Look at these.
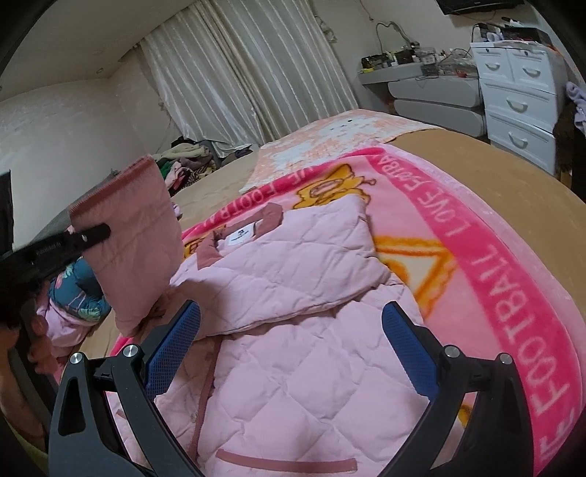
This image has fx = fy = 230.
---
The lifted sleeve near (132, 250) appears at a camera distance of 22 cm.
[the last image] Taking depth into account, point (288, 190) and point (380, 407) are 59 cm apart.
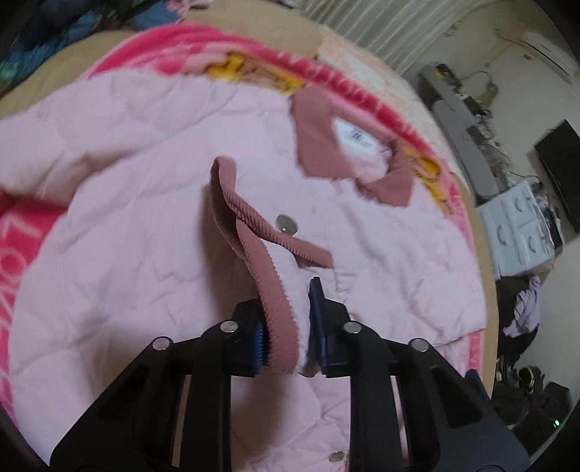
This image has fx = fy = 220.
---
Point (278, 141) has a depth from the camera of 24 cm.
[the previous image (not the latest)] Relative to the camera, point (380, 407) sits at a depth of 14 cm.
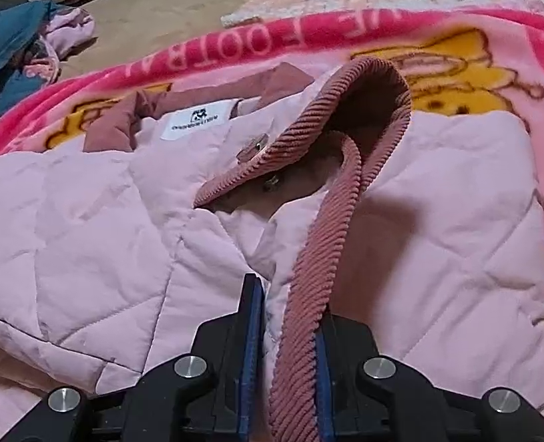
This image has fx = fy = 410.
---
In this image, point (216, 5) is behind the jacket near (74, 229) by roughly 65 cm.
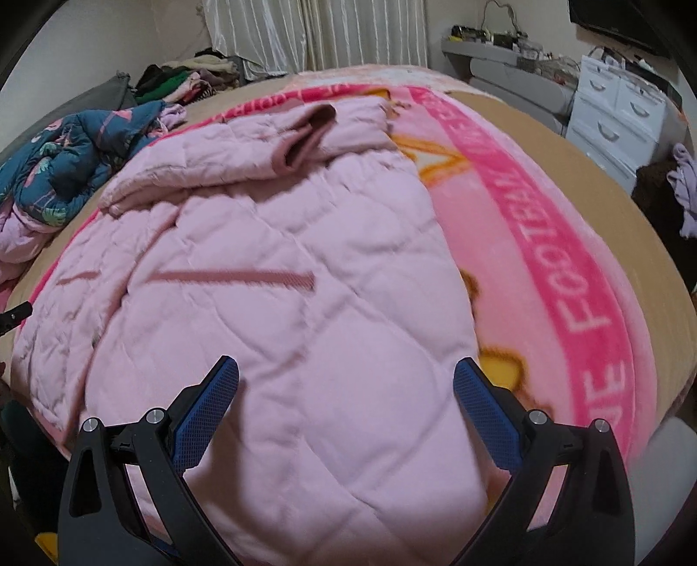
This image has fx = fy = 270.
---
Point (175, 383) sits 11 cm from the camera.
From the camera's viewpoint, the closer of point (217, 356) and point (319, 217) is point (217, 356).
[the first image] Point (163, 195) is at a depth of 25 cm.
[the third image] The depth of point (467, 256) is 17 cm.
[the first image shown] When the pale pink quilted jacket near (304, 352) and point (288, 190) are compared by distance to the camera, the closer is the pale pink quilted jacket near (304, 352).
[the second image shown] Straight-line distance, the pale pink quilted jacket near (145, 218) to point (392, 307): 22 cm.
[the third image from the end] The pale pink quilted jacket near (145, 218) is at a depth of 14 cm.
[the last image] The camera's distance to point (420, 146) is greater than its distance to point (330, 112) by 5 cm.
